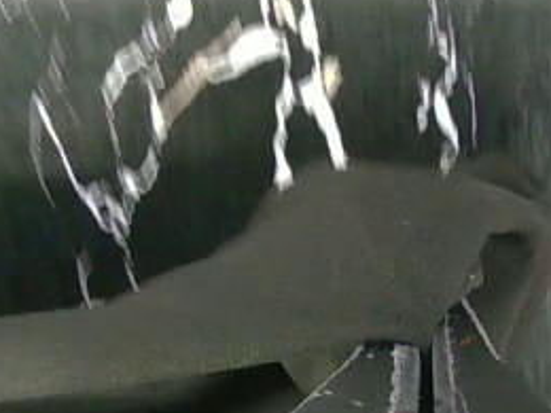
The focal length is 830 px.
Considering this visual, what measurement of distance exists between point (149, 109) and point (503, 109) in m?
0.10

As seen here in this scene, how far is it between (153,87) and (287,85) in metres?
0.04

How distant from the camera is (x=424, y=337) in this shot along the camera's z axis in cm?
11.5

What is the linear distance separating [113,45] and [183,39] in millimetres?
19

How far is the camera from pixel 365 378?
3.95 inches

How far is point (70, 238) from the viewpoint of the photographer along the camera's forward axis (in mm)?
243

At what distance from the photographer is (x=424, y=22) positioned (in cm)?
22.4

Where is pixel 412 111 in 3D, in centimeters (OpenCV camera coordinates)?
(3.8, -2.6, 22.7)

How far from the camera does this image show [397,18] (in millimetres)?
225

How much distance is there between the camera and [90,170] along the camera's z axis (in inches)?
9.47

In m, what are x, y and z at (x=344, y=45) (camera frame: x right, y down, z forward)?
(0.019, -0.044, 0.228)

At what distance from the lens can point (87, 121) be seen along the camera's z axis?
23.9cm

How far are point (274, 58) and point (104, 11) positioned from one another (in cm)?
4.7

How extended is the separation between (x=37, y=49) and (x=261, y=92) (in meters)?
0.06

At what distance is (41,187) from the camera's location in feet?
0.80

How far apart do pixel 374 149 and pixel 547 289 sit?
63 mm

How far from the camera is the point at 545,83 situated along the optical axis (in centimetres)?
22.1

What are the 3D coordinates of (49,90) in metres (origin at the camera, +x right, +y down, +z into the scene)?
(-0.060, -0.032, 0.240)
